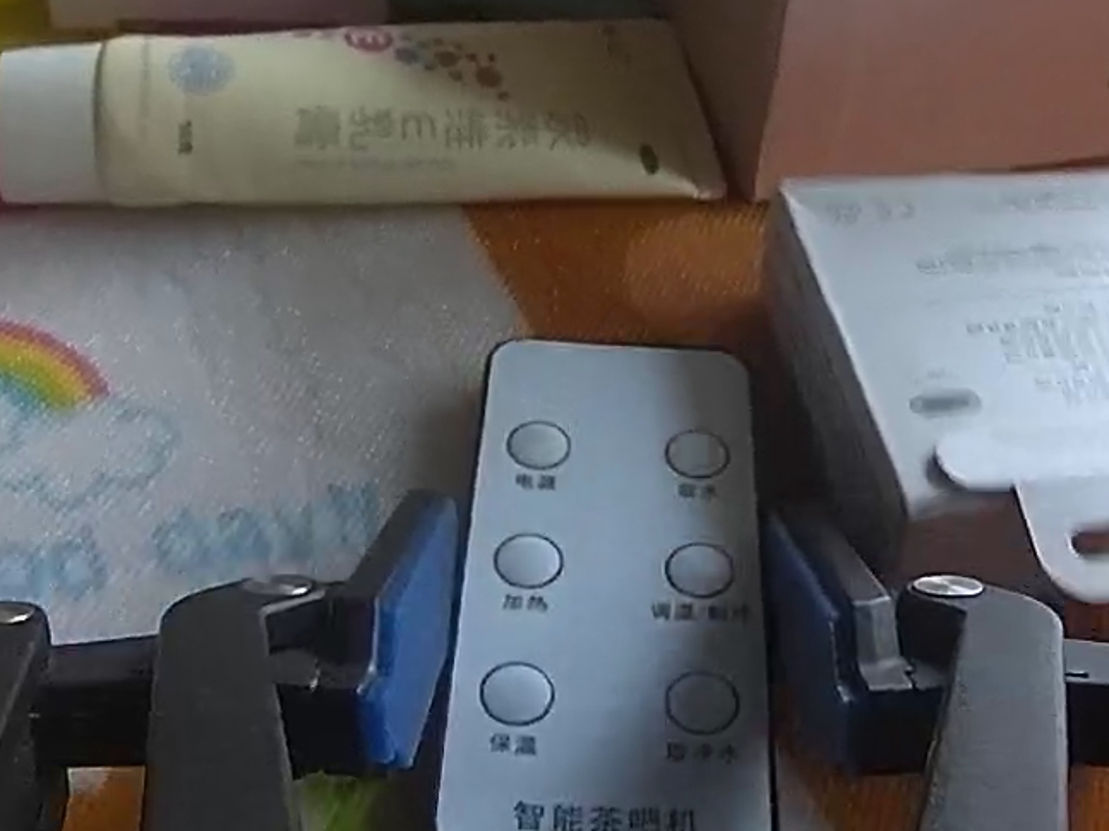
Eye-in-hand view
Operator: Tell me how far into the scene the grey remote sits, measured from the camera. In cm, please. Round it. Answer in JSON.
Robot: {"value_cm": 14}
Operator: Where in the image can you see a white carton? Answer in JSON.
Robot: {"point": [1046, 364]}
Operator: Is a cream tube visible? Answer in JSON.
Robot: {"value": true}
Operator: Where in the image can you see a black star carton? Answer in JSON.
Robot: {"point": null}
